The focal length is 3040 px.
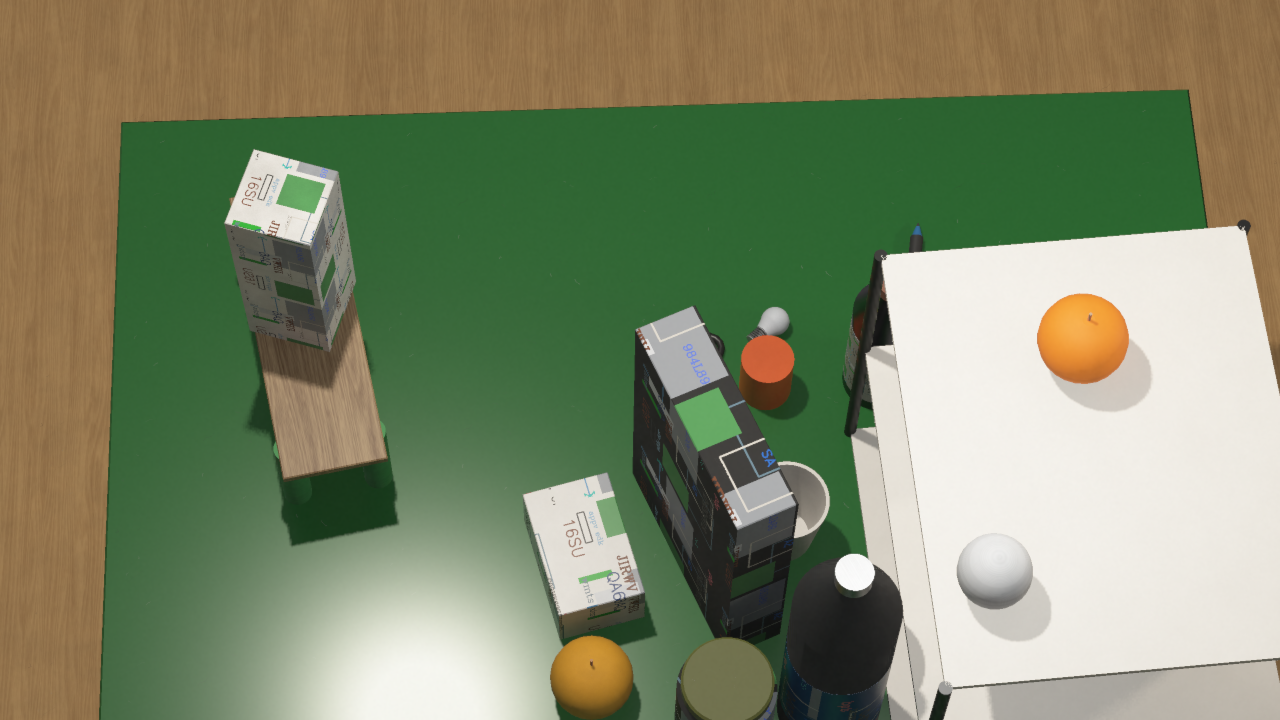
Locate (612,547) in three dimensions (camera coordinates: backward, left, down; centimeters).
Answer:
(-259.8, 2.4, 16.0)

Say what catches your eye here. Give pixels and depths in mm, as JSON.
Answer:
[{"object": "ball", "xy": [994, 571], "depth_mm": 2232}, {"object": "box", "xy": [291, 249], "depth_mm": 2472}]

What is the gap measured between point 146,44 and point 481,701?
1.280m

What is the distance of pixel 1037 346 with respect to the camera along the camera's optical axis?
7.786 feet

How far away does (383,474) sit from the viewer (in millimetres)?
2660

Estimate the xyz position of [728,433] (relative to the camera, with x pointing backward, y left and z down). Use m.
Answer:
(-2.393, -0.070, 0.058)

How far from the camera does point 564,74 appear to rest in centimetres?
358.3

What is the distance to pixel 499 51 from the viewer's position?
359.6 cm

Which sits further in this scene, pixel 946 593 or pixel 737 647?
pixel 737 647

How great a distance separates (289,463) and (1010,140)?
754 millimetres

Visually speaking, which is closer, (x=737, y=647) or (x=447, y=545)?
(x=737, y=647)

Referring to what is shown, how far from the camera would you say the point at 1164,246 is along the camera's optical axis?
241.3cm

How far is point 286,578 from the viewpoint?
2.646 m

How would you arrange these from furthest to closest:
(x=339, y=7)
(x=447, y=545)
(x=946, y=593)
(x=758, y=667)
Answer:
1. (x=339, y=7)
2. (x=447, y=545)
3. (x=758, y=667)
4. (x=946, y=593)

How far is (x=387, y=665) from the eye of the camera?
261.2 cm

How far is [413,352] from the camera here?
274.2 centimetres

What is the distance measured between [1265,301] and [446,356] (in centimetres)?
114.6

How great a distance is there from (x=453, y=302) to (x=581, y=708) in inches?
16.69
